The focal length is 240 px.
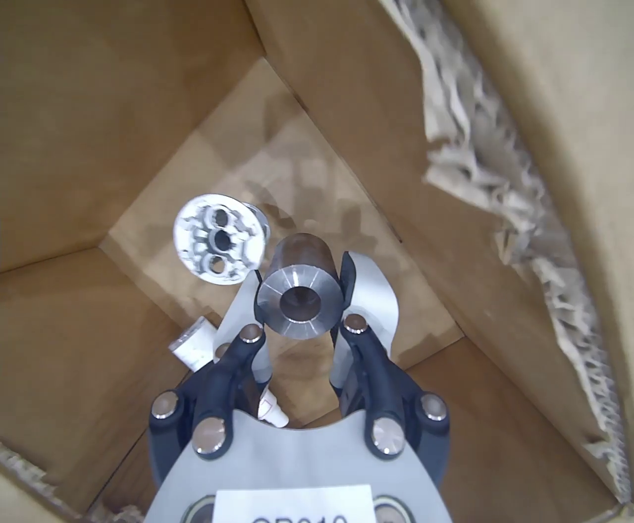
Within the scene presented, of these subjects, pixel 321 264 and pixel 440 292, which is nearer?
pixel 321 264

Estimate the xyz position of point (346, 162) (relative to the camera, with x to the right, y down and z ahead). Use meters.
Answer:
(0.029, -0.075, 0.182)

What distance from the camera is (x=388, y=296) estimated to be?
0.098 m

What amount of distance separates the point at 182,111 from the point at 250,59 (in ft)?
0.187

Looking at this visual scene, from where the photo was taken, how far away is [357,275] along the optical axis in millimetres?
103

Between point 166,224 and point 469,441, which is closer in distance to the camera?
point 469,441

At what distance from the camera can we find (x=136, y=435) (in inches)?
6.32

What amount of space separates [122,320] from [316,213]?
0.616ft

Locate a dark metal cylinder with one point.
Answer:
(299,287)

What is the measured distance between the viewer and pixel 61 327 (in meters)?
0.160

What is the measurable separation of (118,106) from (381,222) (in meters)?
0.184

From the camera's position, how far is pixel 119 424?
0.513 feet

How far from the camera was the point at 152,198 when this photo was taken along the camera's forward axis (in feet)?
0.677

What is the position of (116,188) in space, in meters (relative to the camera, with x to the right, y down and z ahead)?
(-0.141, -0.052, 0.171)

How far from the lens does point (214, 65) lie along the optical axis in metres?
0.135

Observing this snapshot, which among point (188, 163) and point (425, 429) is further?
point (188, 163)

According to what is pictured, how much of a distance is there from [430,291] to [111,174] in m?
0.264

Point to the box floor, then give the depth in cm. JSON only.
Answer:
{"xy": [237, 147], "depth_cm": 19.1}

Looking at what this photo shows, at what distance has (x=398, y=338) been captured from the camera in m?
0.233
